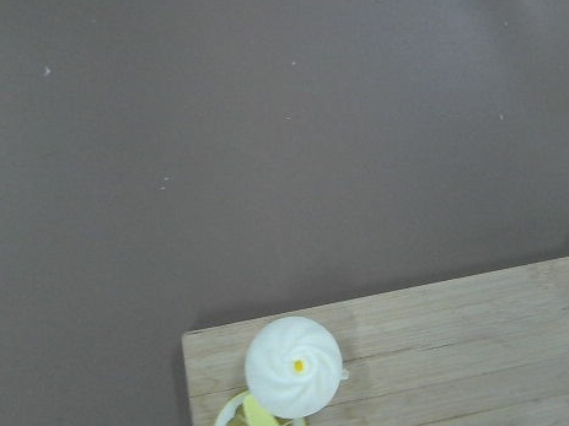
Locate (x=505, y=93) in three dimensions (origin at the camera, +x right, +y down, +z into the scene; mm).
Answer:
(167, -90, 430)

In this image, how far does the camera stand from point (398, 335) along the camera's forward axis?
0.371 m

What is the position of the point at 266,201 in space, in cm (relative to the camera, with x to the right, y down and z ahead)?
(-1.3, -0.8, 40.5)

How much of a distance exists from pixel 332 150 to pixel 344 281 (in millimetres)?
96

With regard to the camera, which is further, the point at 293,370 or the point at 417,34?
the point at 417,34

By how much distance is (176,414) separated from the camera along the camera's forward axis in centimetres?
37.2

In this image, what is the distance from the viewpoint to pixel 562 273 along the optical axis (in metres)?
0.382

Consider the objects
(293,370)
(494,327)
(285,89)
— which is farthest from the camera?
(285,89)

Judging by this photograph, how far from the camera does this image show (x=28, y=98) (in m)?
0.416

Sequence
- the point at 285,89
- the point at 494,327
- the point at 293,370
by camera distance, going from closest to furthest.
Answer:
the point at 293,370 < the point at 494,327 < the point at 285,89

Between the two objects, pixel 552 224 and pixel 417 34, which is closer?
pixel 552 224

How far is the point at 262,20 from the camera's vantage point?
1.431 ft

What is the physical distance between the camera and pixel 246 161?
1.349 feet

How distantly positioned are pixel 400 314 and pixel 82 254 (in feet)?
0.715

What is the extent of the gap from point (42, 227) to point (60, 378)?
10.3 cm

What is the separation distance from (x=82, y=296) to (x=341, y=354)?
17.7cm

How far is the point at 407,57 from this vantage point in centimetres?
43.4

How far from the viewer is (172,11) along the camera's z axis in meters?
0.435

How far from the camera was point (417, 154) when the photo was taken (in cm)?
41.7

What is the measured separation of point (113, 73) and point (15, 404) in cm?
23.8

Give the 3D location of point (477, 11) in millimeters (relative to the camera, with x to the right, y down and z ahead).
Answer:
(150, -156, 444)

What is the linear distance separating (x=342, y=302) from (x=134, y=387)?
0.147 metres

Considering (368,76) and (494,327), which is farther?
(368,76)
